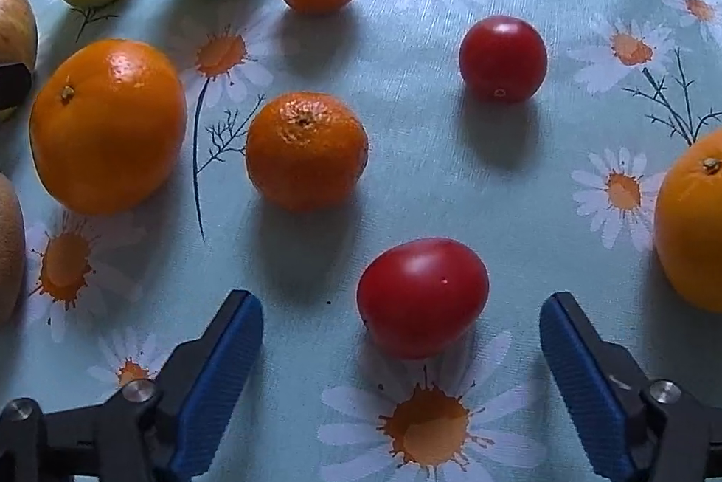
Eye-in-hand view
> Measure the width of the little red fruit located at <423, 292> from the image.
1.3 inches
